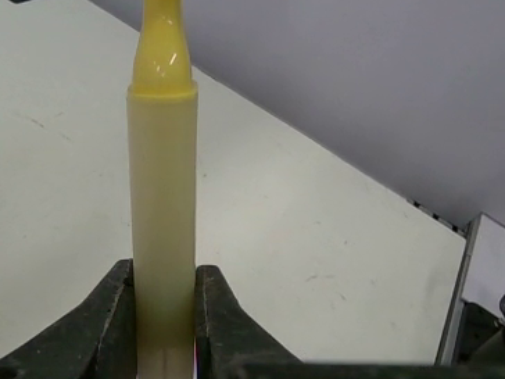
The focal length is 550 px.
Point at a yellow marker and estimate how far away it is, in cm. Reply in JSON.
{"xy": [161, 102], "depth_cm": 10.4}
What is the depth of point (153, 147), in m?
0.11
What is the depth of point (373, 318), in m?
0.54
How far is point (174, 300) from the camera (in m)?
0.12
